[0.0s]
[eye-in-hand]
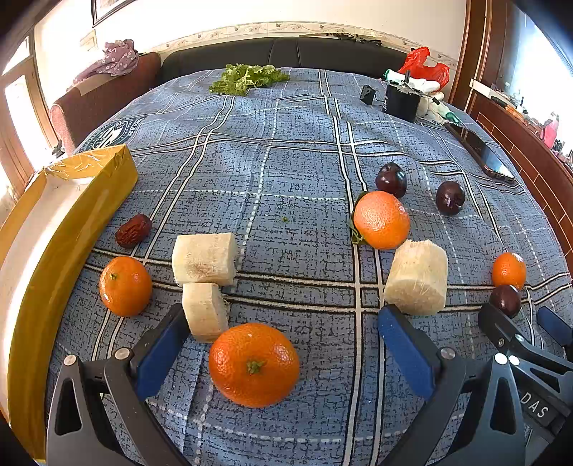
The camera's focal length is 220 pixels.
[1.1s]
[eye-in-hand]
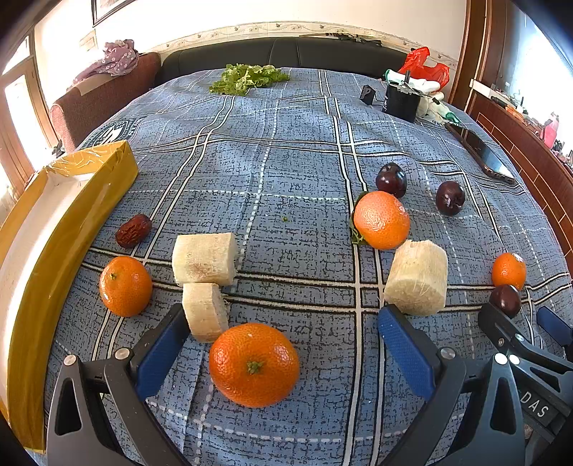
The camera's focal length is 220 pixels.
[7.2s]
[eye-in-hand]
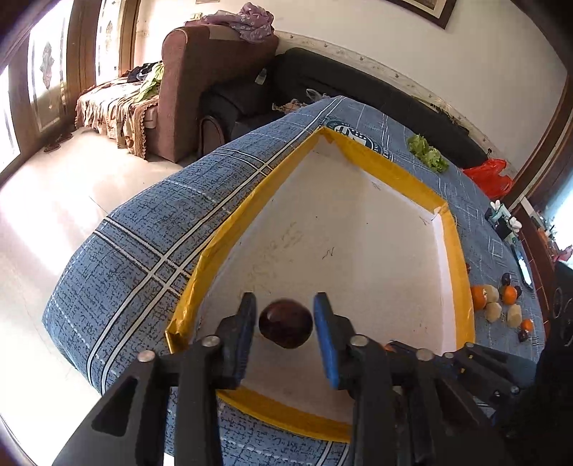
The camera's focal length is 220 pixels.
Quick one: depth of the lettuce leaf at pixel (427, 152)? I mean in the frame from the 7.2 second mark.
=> 484 millimetres, roughly.
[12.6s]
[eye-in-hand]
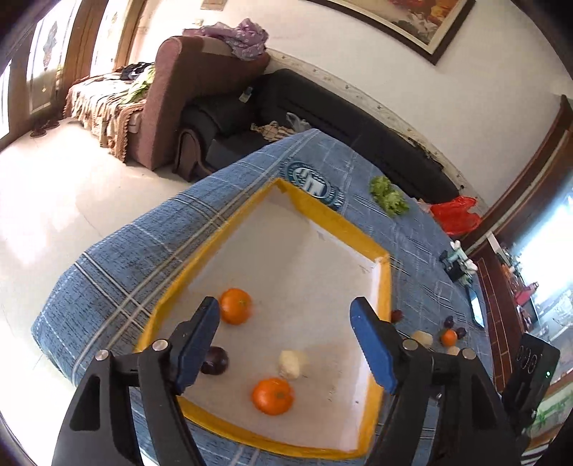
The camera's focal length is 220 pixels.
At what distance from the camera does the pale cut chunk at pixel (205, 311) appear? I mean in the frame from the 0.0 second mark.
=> It's roughly 87 millimetres from the lens.
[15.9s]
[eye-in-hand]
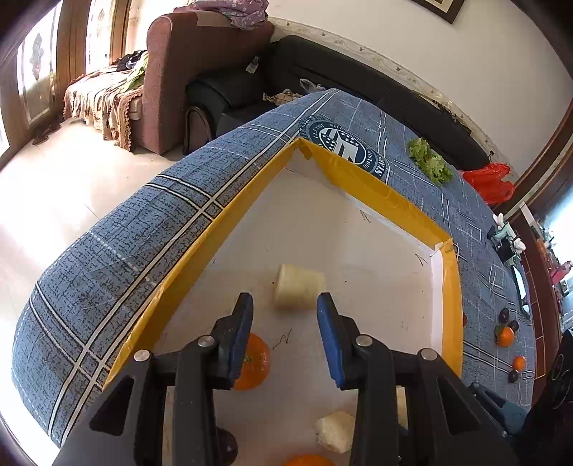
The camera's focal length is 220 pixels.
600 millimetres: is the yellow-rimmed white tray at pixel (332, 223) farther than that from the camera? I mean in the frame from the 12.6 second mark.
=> no
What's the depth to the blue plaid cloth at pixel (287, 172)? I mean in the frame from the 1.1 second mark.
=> I'd estimate 175 millimetres.
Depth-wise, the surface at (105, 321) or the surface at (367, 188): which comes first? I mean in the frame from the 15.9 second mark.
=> Should be the surface at (105, 321).
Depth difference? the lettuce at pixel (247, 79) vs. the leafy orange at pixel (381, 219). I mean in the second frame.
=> The lettuce at pixel (247, 79) sits 223 millimetres further back.
